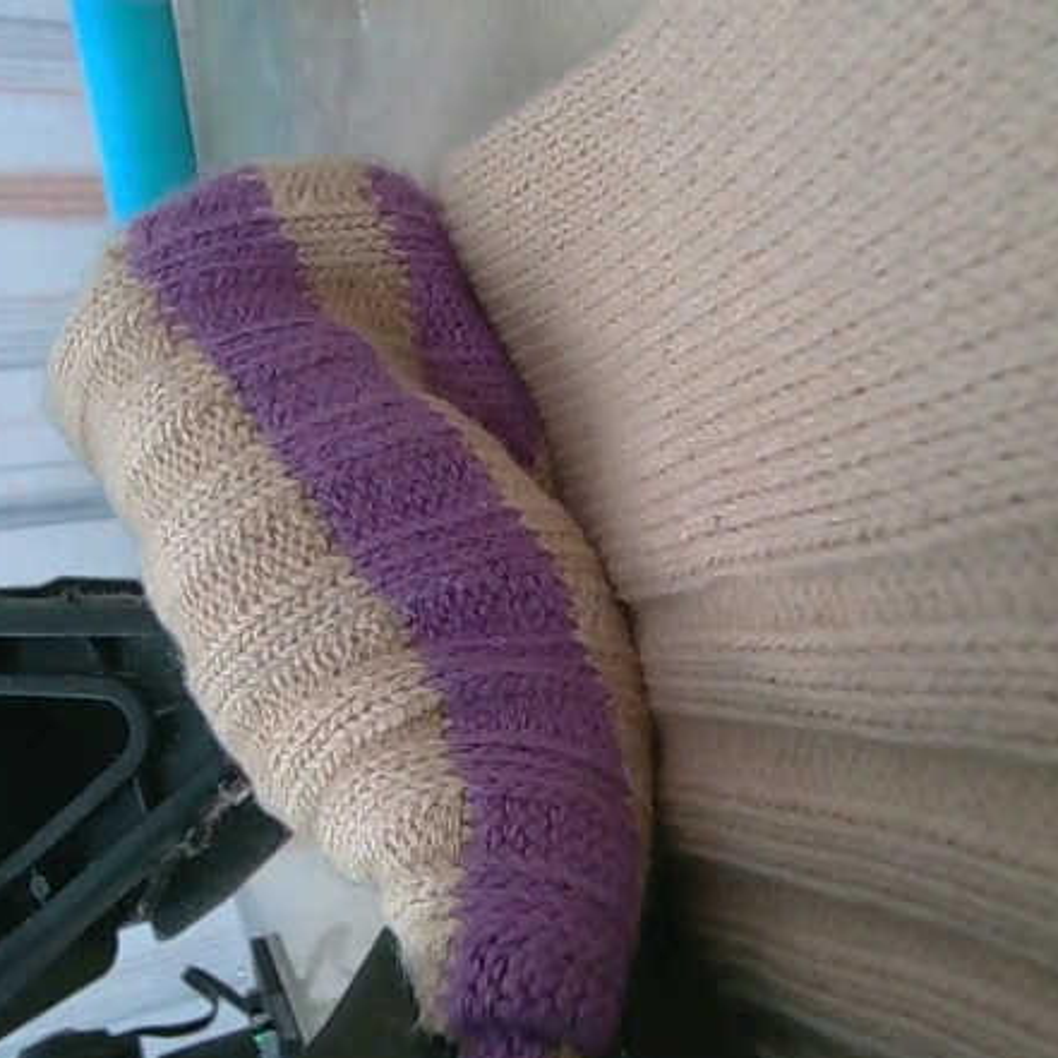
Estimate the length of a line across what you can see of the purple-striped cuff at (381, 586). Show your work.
Real size ≈ 7.7 cm
Endpoints: (190, 189), (604, 1049)
Size in pixels = √((604 − 190)² + (1049 − 189)²) = 954 px
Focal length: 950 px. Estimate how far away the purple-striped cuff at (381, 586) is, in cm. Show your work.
Distance from the camera = focal length × real size / size in pixels = 950 × 7.7 / 954 = 7.7 cm
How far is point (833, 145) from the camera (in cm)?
6.3
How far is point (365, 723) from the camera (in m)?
0.071
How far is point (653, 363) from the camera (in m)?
0.083
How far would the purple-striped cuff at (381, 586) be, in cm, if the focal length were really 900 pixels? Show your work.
Distance from the camera = focal length × real size / size in pixels = 900 × 7.7 / 954 = 7.3 cm
